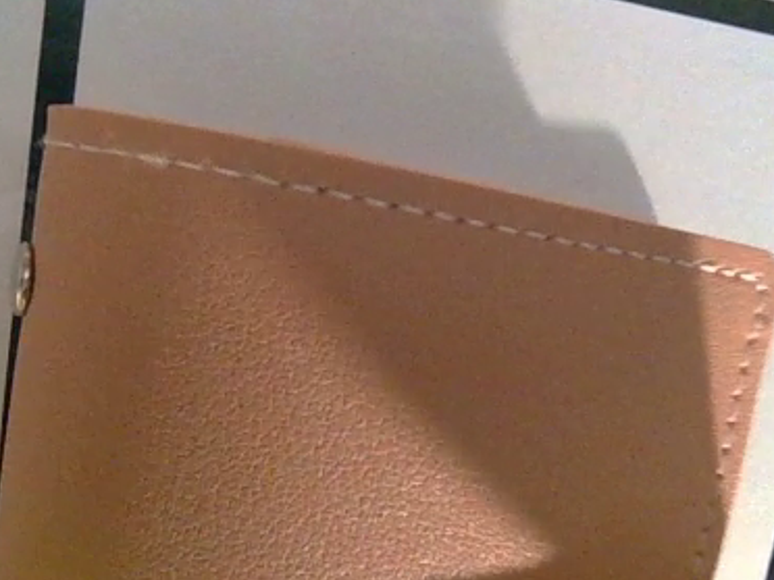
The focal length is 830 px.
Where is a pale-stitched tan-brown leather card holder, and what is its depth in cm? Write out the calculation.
Position in the image: (344, 514)
Edges: (4, 463), (713, 573)
Size in the image = √((713 - 4)² + (573 - 463)²) = 717 px
True size ≈ 6.7 cm
Distance = focal length · true size / size in the image = 830 · 6.7 / 717 = 7.8 cm
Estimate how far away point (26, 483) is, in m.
0.070
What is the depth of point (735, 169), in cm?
10.1
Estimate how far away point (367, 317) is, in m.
0.068
